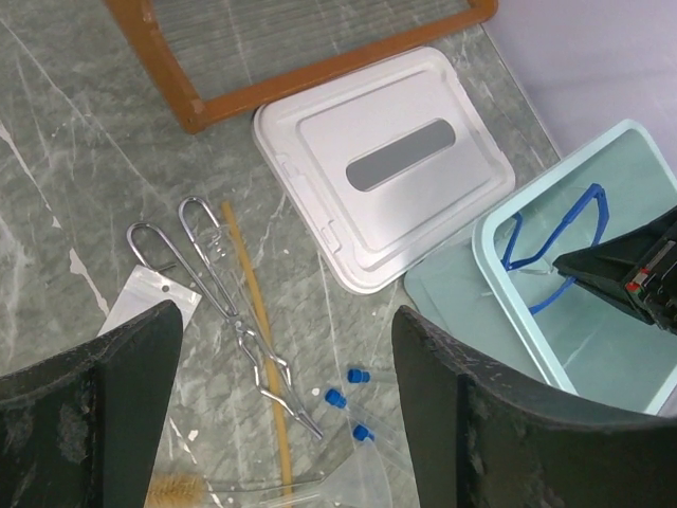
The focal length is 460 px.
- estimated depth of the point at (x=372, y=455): 401 mm
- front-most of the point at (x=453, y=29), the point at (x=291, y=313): the point at (x=291, y=313)
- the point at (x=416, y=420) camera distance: 117 mm
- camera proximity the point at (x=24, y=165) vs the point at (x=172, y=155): the point at (x=24, y=165)
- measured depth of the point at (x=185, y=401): 357 mm
